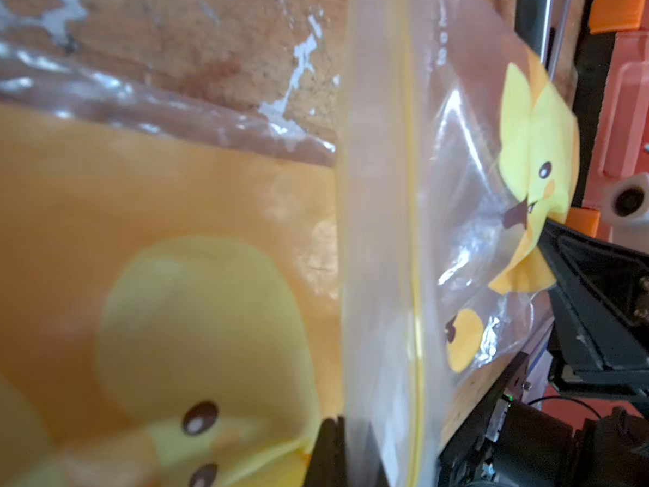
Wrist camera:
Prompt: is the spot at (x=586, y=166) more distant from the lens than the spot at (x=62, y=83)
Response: Yes.

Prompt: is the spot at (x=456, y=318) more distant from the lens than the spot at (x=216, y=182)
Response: Yes.

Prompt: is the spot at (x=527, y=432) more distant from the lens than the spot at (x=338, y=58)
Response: Yes.

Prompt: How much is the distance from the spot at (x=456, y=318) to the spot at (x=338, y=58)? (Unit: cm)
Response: Roughly 15.0 centimeters.

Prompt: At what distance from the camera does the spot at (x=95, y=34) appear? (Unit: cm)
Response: Roughly 6.9 centimeters.

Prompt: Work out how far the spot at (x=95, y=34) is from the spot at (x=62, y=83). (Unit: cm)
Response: Roughly 1.0 centimeters.

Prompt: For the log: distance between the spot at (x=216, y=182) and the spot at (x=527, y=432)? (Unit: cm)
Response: Roughly 33.3 centimeters.

